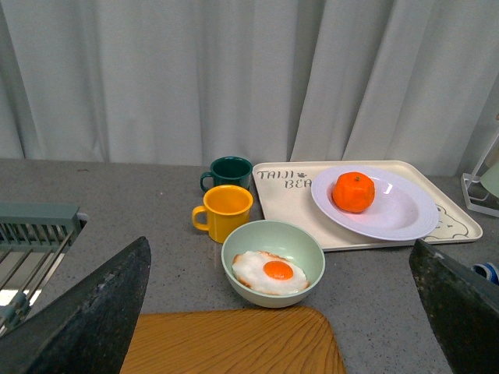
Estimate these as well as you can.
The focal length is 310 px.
I'd like to know the width of the orange. I need it in cm. Answer: ~7.1 centimeters.
From this vantage point, how far off is the orange? I need it in cm. Answer: ~54.2 centimeters.
Estimate how far the orange at pixel x=352, y=192 lies from the plate at pixel x=405, y=219 in the physical scene. I need it in cm. Answer: ~11.9 centimeters.
What's the depth of the plate in this frame? I need it in cm. Answer: ~56.6 centimeters.
